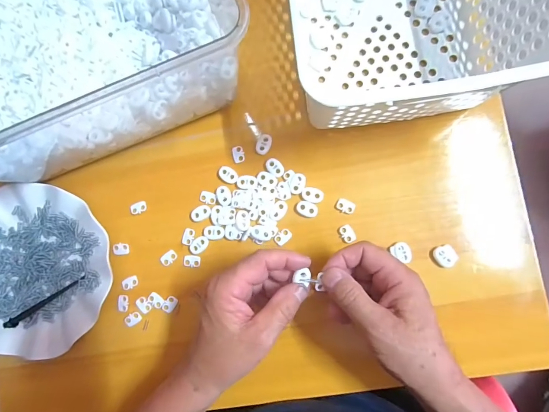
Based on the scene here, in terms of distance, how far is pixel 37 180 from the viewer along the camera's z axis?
34.3 centimetres

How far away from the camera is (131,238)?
35.4cm

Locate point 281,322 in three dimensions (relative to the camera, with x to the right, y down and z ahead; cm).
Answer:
(0.6, 9.6, 26.4)

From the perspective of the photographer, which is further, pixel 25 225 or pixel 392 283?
pixel 25 225

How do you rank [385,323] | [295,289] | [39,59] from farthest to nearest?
1. [39,59]
2. [295,289]
3. [385,323]

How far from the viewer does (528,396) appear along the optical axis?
76.4cm

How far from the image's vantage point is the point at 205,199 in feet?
1.165

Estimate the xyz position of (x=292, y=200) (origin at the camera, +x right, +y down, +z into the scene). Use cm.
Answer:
(1.9, -0.5, 35.2)

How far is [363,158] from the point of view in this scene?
1.155 ft

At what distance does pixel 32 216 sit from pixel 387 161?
39.6cm

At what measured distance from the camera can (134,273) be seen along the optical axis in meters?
0.350

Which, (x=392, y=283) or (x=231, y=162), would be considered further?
(x=231, y=162)

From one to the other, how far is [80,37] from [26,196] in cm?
18.2

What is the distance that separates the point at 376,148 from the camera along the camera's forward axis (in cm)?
35.1

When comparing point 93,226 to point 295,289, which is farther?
point 93,226

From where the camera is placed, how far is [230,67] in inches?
11.72

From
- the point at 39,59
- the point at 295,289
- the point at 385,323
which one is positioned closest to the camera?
the point at 385,323

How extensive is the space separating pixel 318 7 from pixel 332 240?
0.839 feet

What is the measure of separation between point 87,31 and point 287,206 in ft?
0.946

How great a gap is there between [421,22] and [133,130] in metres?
0.323

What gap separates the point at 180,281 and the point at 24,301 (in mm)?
178

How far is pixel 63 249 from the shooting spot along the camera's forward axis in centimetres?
34.7

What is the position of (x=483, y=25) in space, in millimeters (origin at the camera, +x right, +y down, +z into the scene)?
(203, -176, 342)
